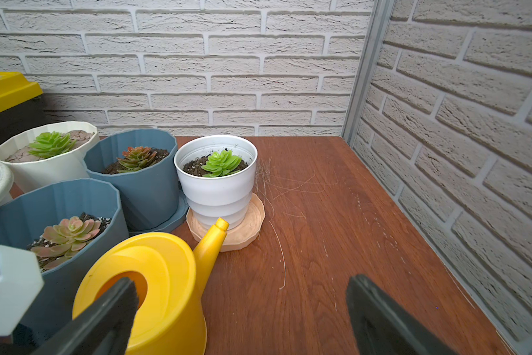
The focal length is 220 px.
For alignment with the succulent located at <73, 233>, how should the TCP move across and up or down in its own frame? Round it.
8 inches left, 4 inches down
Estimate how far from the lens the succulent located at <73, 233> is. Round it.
10 inches
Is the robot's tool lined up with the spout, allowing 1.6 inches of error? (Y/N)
N
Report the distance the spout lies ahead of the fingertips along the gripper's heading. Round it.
4 inches
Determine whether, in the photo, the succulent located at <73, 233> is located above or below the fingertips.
above
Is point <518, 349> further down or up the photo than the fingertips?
down
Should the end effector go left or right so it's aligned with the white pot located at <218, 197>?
left
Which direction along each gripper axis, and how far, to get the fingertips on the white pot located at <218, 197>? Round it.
1 inch left, 4 inches down, 8 inches forward
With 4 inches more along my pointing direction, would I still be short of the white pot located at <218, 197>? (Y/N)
Y
